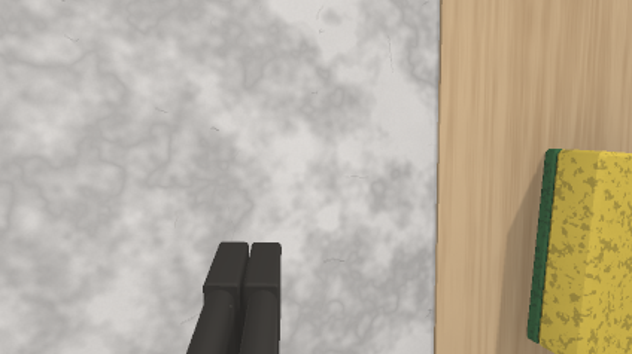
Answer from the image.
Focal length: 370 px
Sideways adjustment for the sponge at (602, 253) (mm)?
159 millimetres right
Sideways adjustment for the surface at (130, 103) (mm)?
42 millimetres left
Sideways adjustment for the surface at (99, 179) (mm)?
52 millimetres left
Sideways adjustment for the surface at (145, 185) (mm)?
39 millimetres left
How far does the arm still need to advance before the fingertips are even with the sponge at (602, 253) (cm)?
6.2 centimetres
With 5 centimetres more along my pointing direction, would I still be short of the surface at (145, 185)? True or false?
false
